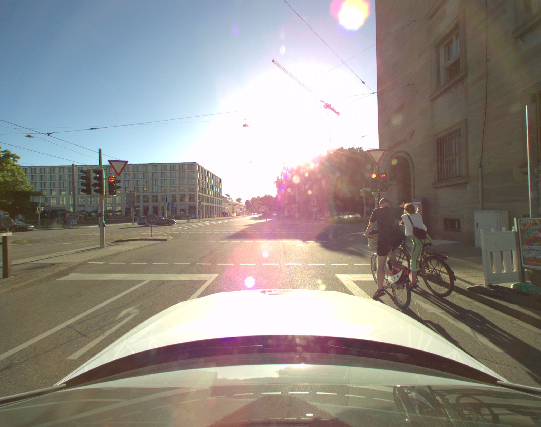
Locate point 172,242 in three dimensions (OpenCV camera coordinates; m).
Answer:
(-5.44, 1.61, 10.82)

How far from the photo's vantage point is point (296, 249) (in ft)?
29.2

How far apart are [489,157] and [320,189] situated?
116ft

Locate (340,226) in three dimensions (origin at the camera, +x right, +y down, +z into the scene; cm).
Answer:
(671, 144, 2053)

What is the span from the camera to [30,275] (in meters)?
4.88

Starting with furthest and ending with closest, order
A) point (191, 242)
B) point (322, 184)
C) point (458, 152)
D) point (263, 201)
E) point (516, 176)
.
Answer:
point (263, 201) → point (322, 184) → point (191, 242) → point (458, 152) → point (516, 176)

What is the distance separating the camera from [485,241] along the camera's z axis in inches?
144

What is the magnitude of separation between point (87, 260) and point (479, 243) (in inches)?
412

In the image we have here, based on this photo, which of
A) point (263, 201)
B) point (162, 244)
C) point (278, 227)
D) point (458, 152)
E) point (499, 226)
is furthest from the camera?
point (263, 201)

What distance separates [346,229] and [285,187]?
31.7m

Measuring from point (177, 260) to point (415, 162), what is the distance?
40.0ft

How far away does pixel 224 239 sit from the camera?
483 inches

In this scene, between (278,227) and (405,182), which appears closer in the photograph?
(405,182)

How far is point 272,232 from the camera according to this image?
54.4ft

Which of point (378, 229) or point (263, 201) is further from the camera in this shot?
point (263, 201)

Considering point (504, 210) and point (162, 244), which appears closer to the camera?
point (504, 210)

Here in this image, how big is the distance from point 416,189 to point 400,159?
307 cm

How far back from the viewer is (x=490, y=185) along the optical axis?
7025mm

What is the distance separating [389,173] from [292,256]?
10240 mm

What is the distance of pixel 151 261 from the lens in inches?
263

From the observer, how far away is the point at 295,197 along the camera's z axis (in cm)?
4767

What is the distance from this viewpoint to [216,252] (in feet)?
26.6

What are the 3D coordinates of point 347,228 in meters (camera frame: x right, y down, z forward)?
(6.72, 1.48, 18.56)
